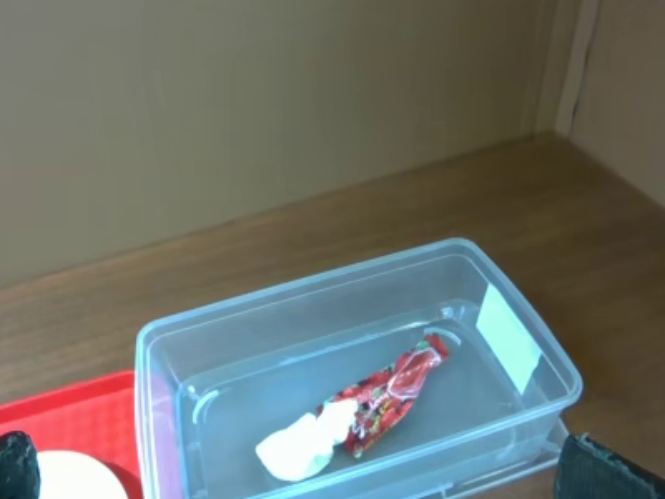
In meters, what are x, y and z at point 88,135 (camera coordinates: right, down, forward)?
(-0.273, -0.127, 0.587)

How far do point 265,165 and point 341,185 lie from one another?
118mm

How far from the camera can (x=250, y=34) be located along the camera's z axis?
0.586 metres

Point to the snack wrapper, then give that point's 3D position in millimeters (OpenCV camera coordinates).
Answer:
(393,386), at (54, 123, 486)

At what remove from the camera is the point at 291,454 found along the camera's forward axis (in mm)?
428

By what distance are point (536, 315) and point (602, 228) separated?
0.280 meters

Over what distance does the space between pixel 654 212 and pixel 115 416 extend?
0.648 metres

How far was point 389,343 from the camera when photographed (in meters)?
0.543

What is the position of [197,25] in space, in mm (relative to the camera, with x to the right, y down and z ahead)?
(-143, -234, 560)

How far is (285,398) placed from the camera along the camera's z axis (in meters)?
0.506

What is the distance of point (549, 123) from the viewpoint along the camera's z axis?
2.672 ft

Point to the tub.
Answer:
[501,413]

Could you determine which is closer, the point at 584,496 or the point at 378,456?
the point at 584,496

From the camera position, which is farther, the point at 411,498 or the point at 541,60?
the point at 541,60

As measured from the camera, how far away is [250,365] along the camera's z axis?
0.525 meters

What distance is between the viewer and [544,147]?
79.2cm

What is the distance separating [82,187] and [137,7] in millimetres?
216

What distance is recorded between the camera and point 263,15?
1.899 feet

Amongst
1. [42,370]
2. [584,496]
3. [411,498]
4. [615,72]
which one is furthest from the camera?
[615,72]
